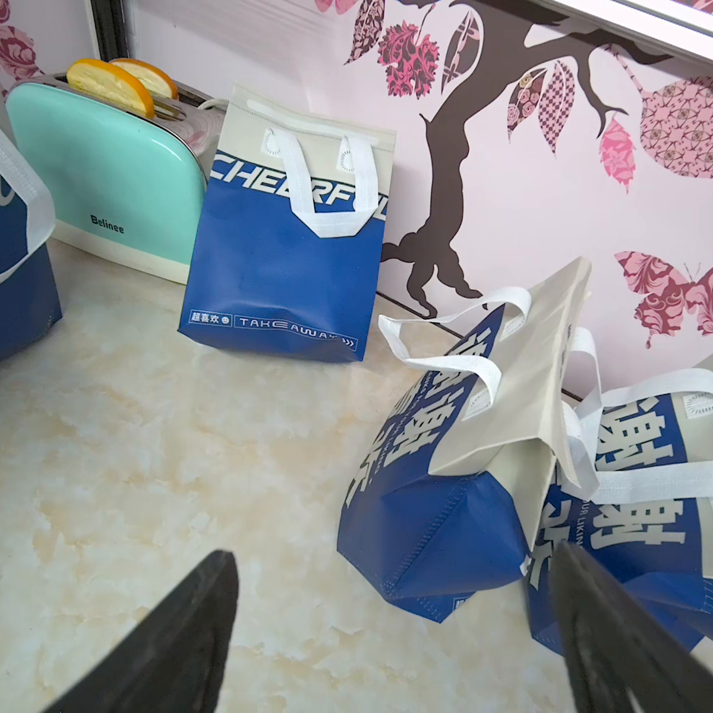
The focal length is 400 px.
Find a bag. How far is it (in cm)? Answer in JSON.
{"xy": [286, 261], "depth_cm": 42.5}
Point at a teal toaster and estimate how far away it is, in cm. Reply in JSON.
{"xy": [120, 167], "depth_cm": 47.1}
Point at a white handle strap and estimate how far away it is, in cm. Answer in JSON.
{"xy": [512, 295], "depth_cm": 31.6}
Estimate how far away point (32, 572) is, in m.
0.311
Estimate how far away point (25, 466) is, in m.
0.359
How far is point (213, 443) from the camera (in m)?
0.419
